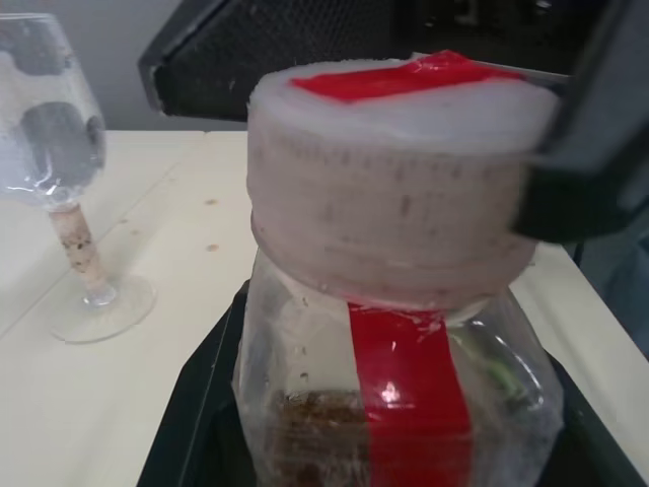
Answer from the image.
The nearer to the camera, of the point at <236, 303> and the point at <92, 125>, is the point at <236, 303>.
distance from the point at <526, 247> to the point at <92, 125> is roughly 22cm
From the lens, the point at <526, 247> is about 7cm away.
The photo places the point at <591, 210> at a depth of 5cm.
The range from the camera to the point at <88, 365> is 24cm.
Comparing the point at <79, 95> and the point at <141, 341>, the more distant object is the point at <141, 341>.
